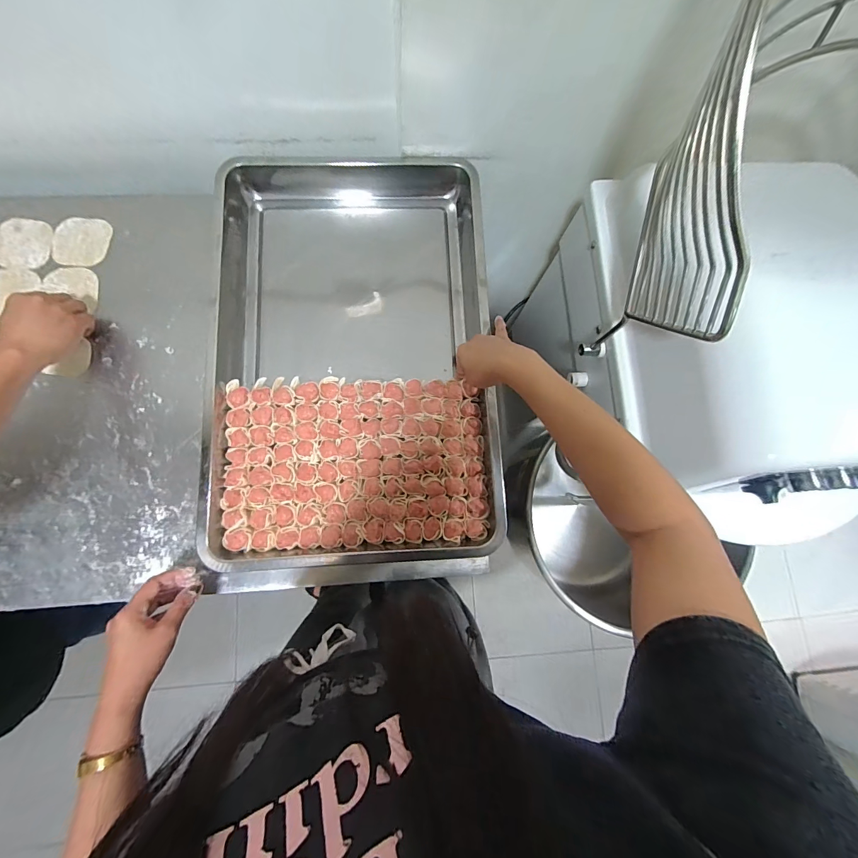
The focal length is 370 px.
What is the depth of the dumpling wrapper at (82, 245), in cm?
56.2
